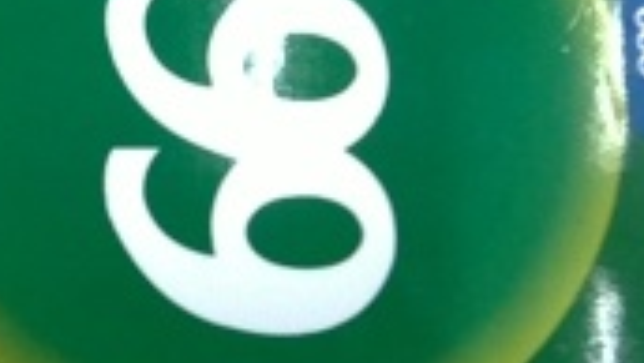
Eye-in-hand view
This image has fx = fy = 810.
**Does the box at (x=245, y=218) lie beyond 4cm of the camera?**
Yes.

